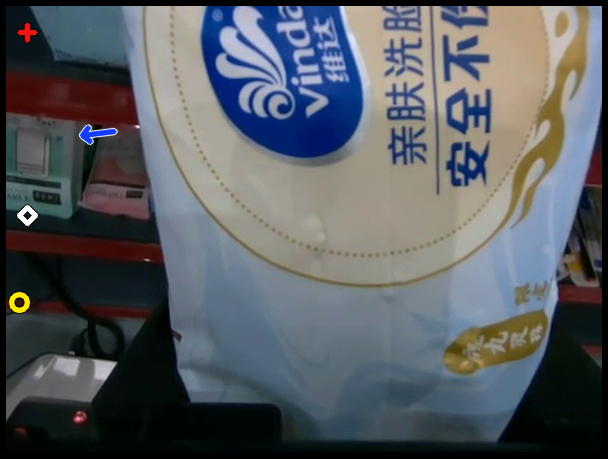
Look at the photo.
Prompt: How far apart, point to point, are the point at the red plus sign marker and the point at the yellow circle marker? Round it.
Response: Around 0.86 m

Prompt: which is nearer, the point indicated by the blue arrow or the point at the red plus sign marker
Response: The point at the red plus sign marker

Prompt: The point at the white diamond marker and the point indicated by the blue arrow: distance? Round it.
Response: Around 0.17 m

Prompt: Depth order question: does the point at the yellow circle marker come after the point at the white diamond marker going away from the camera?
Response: Yes

